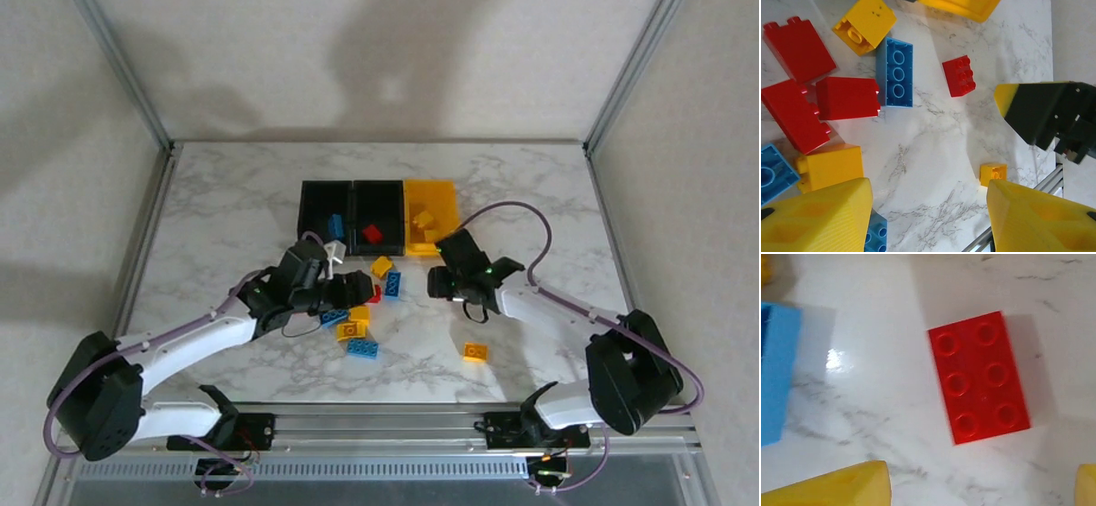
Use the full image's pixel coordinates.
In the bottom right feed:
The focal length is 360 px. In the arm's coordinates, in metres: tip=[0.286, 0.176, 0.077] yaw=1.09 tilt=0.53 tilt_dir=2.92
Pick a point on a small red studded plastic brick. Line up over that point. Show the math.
Small red studded plastic brick: at (979, 378)
Where the gripper would land: (1005, 437)
Gap right in the picture ≈ -0.008 m
Gap up in the picture ≈ 0.026 m
Picture right, in the arm's axes = (cos(yaw), sin(yaw)) = (cos(1.09), sin(1.09)) = (0.462, 0.887)
Picture up, in the arm's axes = (-sin(yaw), cos(yaw)) = (-0.887, 0.462)
Move = gap right × picture right + gap up × picture up = -0.008 × (0.462, 0.887) + 0.026 × (-0.887, 0.462) = (-0.027, 0.005) m
Target = tip + move = (0.286, 0.176) + (-0.027, 0.005) = (0.259, 0.181) m
Distance to move = √((-0.027)² + 0.005²) = 0.027 m
Already lined up (within 0.02 m)? 0.027 ≥ 0.02, so no
